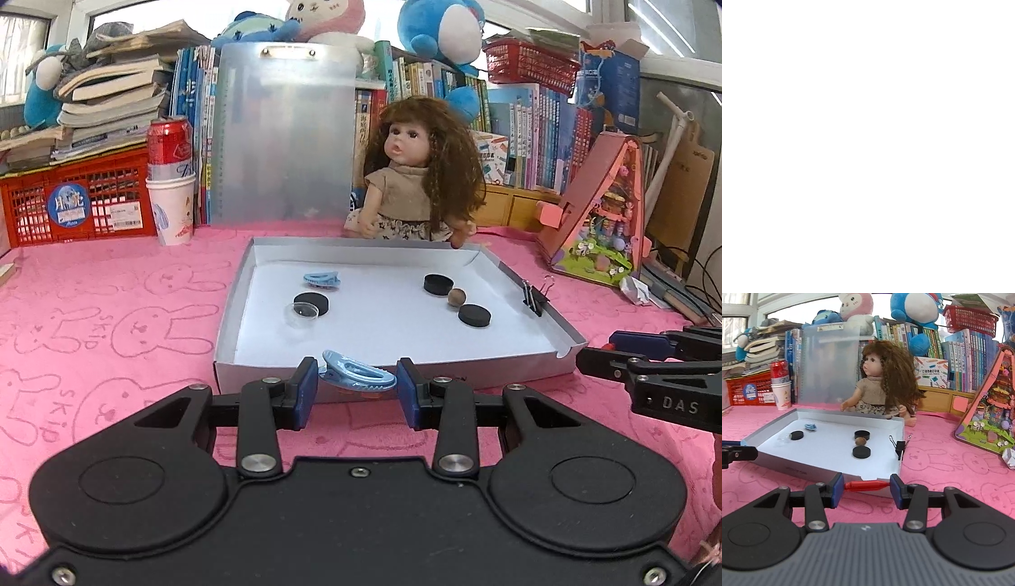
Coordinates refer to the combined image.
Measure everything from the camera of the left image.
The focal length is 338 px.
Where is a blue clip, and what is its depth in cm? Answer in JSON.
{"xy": [357, 372], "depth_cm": 15.8}
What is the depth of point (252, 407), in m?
0.085
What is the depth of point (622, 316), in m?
0.364
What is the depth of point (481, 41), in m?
0.543
